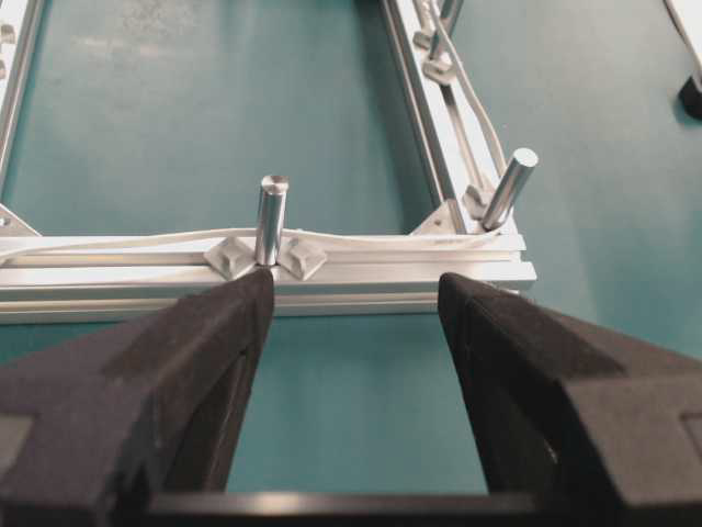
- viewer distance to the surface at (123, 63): 46 centimeters
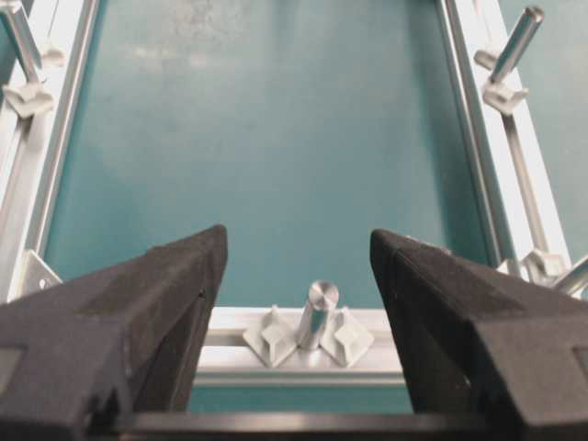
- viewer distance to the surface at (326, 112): 38 centimeters
